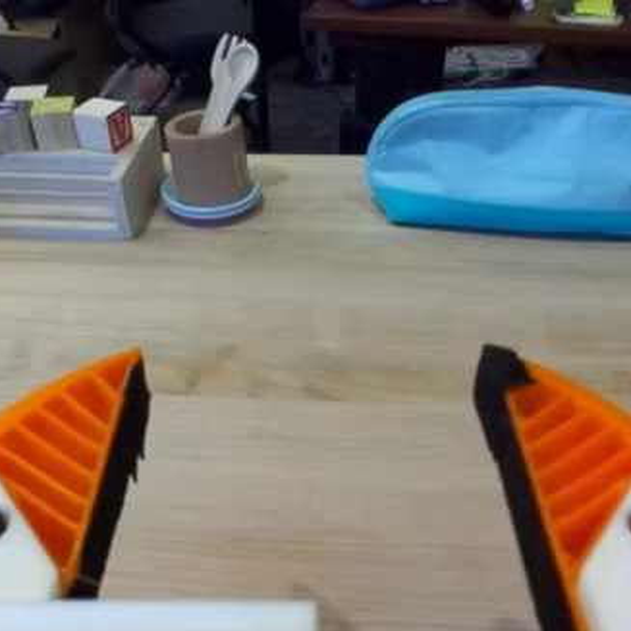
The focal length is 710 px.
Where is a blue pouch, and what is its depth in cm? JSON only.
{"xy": [545, 161], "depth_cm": 50.5}
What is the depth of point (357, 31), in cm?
133.5
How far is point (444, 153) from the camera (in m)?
0.520
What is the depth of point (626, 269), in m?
0.496
